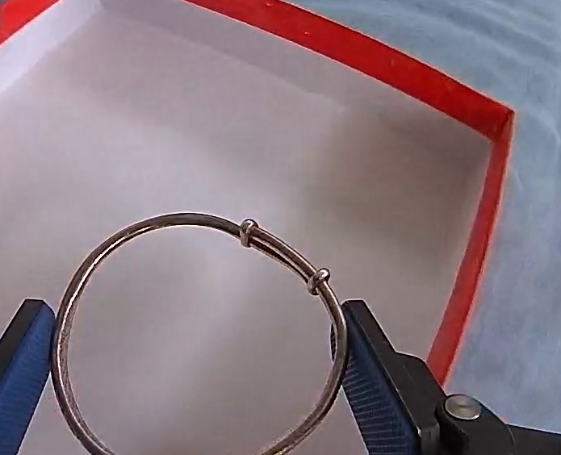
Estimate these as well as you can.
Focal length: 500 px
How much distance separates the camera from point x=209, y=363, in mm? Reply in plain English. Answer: Along the camera's viewing axis, point x=209, y=363 is 153 mm out.
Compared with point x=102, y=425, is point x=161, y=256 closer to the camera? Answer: no
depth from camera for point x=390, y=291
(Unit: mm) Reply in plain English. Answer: Point x=390, y=291 is at a depth of 169 mm.
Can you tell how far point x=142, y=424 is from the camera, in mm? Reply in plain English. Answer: The range from the camera to point x=142, y=424 is 140 mm.
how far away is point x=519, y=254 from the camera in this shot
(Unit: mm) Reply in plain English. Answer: In this image, the depth of point x=519, y=254 is roughly 185 mm.
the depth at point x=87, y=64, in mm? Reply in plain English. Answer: The scene depth at point x=87, y=64 is 203 mm.
